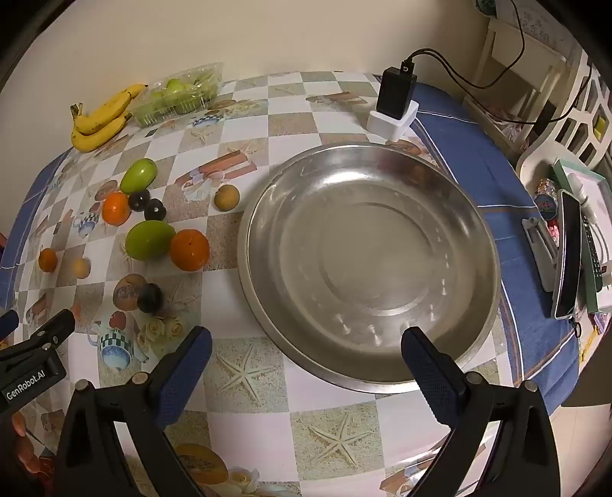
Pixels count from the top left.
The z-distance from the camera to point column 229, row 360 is 16.6 cm.
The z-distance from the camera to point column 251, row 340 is 17.3 cm.
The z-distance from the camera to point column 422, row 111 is 32.2 cm.
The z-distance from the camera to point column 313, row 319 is 17.9 cm.
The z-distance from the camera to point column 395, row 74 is 19.9 cm.
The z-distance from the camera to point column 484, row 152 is 28.3 cm.
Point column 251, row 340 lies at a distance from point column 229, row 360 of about 2.5 cm.
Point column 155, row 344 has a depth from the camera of 16.8 cm.
